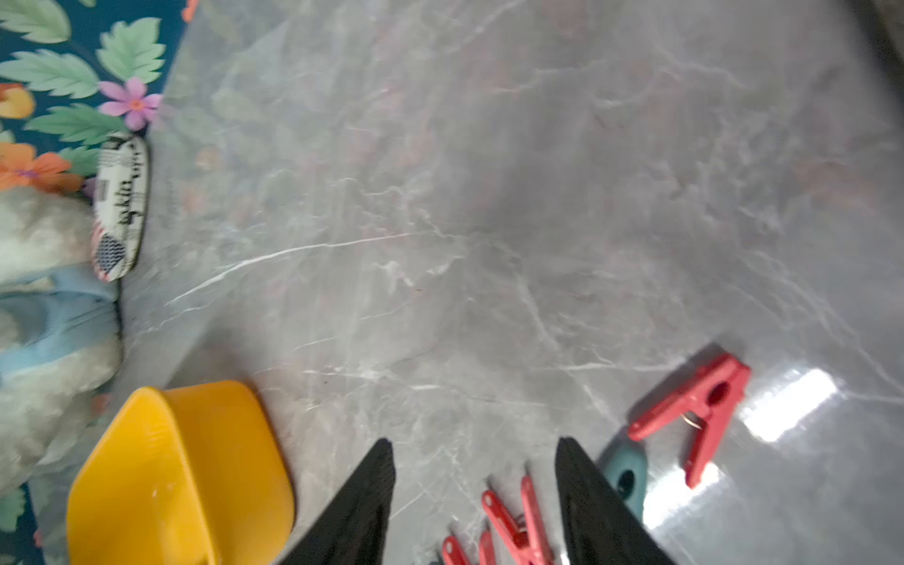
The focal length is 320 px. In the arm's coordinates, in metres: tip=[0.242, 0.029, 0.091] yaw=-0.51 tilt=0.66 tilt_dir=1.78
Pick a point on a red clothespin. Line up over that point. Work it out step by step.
Red clothespin: pixel (711, 395)
Spot straight below the gripper: (541, 376)
Error right in the picture ≈ 0.074 m
Error up in the picture ≈ 0.003 m
Picture right, in the arm's axes = (cos(yaw), sin(yaw)) = (cos(-0.51), sin(-0.51)) = (0.873, -0.488)
Picture up, in the arm's axes = (-sin(yaw), cos(yaw)) = (0.488, 0.873)
Move = error right × picture right + error up × picture up = 0.074 × (0.873, -0.488) + 0.003 × (0.488, 0.873) = (0.066, -0.033) m
New position = tip + move = (0.242, 0.029) + (0.066, -0.033) = (0.308, -0.004) m
Length of the move = √(0.066² + (-0.033)²) = 0.074 m
Already lined up (within 0.02 m)? 0.074 ≥ 0.02, so no
